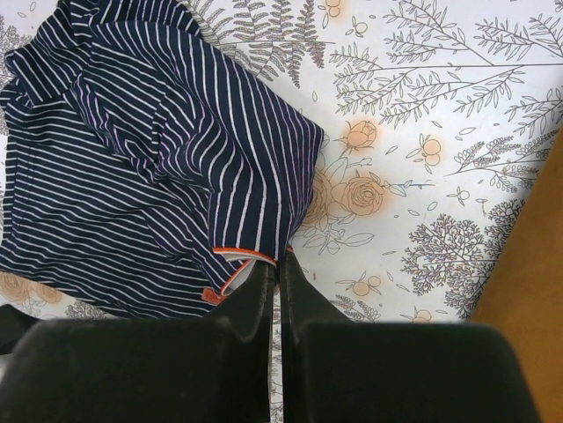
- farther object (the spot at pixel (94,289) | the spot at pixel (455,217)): The spot at pixel (94,289)
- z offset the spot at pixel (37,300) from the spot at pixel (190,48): 10.4cm
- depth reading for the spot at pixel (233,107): 19.7cm
